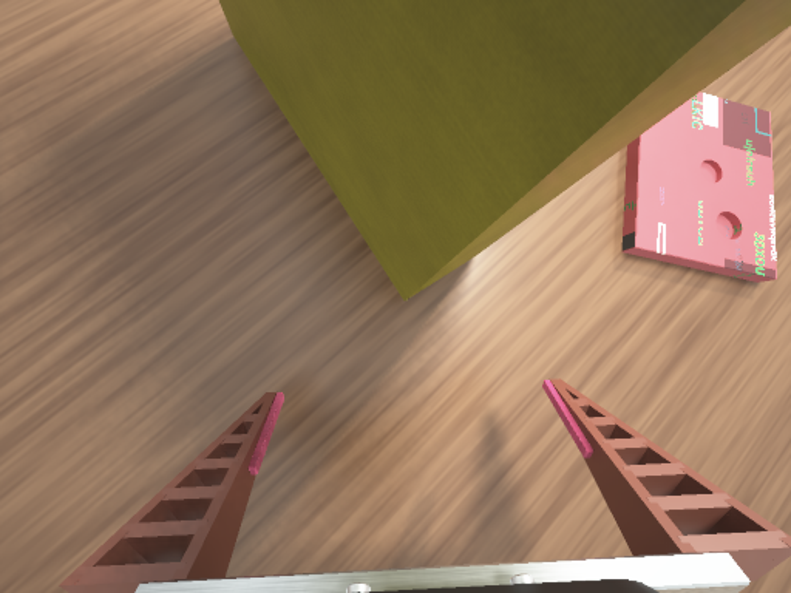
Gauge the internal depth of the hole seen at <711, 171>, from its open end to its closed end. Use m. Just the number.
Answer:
0.003
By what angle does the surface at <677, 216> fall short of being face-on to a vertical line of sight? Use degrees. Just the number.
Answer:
0
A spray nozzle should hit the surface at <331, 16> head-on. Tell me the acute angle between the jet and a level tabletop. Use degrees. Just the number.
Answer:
0
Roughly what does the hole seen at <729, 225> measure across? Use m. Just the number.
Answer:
0.019
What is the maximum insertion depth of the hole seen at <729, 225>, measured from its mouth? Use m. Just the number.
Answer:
0.005
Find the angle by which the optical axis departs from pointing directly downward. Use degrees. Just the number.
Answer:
11
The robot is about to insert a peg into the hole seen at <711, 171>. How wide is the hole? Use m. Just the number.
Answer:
0.017
